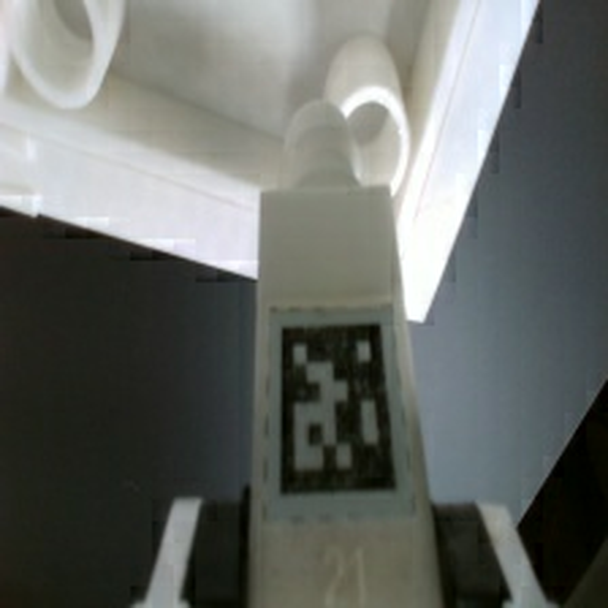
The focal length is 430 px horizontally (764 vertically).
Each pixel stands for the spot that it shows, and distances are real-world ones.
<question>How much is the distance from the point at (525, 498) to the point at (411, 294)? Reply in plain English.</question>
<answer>I'd say 18.4 cm.</answer>
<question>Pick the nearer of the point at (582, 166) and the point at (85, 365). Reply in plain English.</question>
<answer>The point at (582, 166) is closest.</answer>
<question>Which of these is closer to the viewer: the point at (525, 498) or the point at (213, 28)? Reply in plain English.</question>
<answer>The point at (213, 28) is nearer the lens.</answer>
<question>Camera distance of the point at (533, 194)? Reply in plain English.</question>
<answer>21.4 cm or so.</answer>
